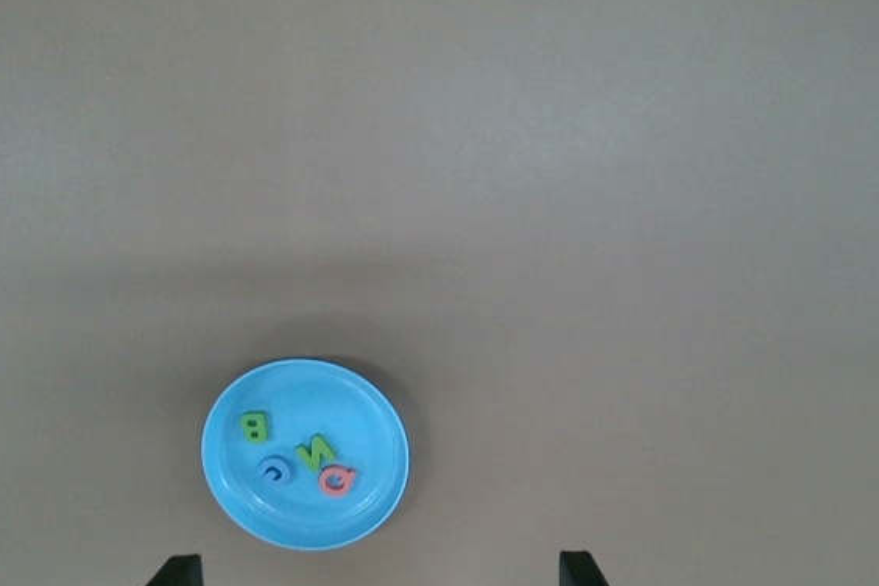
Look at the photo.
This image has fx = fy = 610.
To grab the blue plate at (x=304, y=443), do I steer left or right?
left
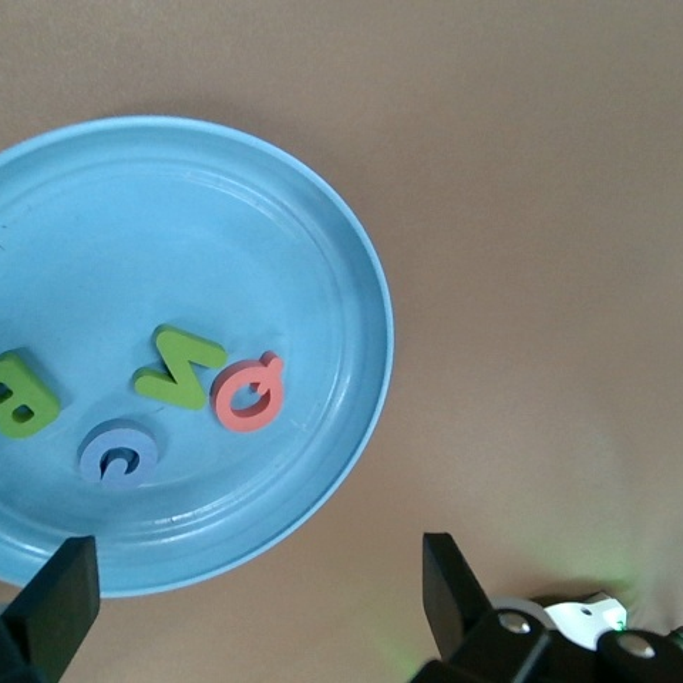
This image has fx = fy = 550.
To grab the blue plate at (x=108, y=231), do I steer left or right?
left
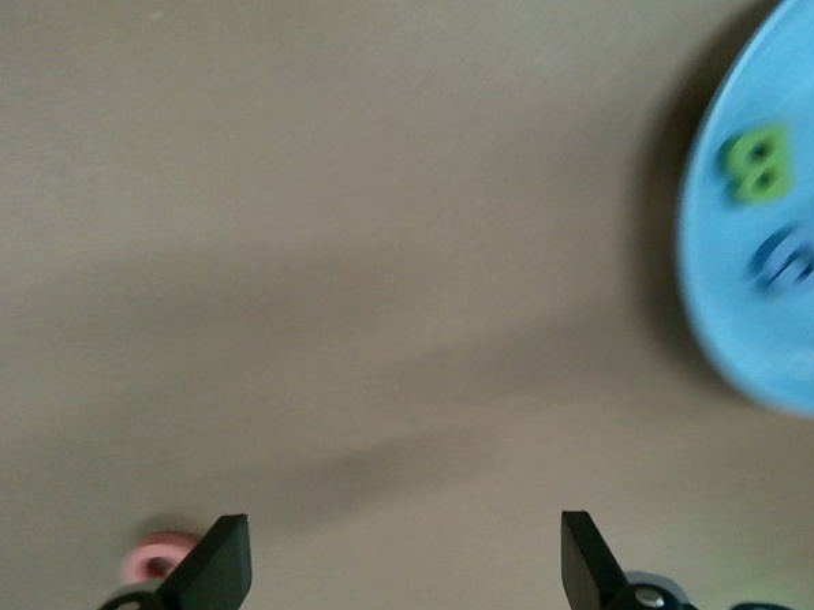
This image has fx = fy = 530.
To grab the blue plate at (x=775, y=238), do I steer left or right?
right
